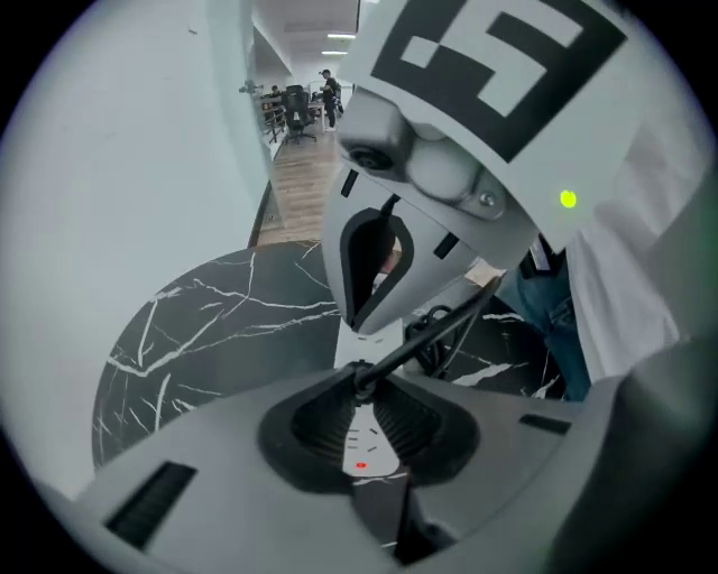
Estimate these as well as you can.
[INFO] nearer item, pixel column 296, row 274 vs the white power strip near column 373, row 343: the white power strip near column 373, row 343
[INFO] direct distance the white power strip near column 373, row 343–pixel column 220, row 335: 165 mm
[INFO] camera range to pixel column 316, row 213: 1401 mm
[INFO] range pixel column 288, row 144 to pixel column 445, row 141: 3941 mm
[INFO] more distant of pixel column 281, row 378 / pixel column 288, row 144: pixel column 288, row 144
[INFO] pixel column 445, row 141 distance from lens: 54 mm
